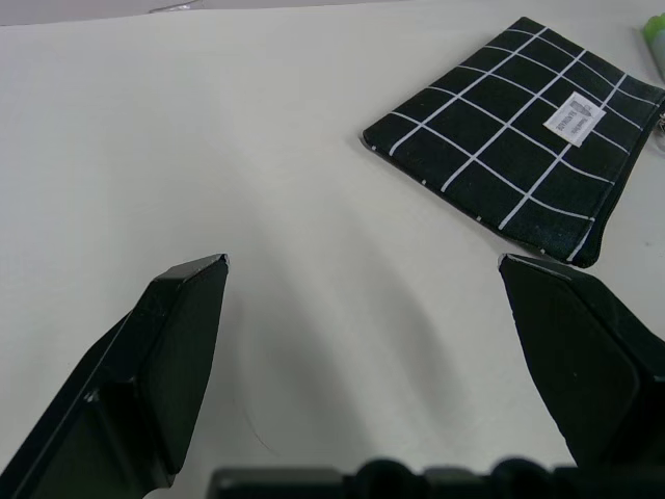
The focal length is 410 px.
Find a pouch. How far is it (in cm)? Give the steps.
Location: (519, 140)
Opposite edges: (434, 82), (625, 185)
Span in the image = sqrt((625 - 434)^2 + (185 - 82)^2) = 217 px
Physical span: about 12.8 cm
Depth = focal length * physical span / span in the image = 410 * 12.8 / 217 = 24.2 cm
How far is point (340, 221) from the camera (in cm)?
19.0
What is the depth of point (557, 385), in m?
0.077
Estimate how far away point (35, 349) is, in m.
0.133
